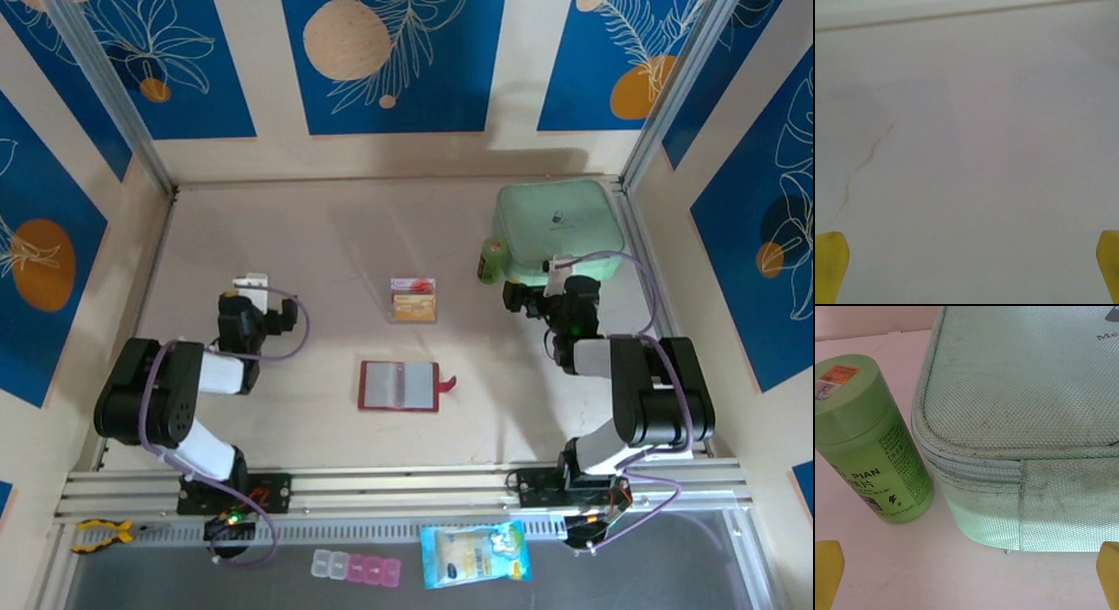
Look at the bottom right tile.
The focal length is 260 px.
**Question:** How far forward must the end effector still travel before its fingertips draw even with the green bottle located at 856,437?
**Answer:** 4.6 centimetres.

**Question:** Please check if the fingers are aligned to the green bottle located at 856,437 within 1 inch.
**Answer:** Nope.

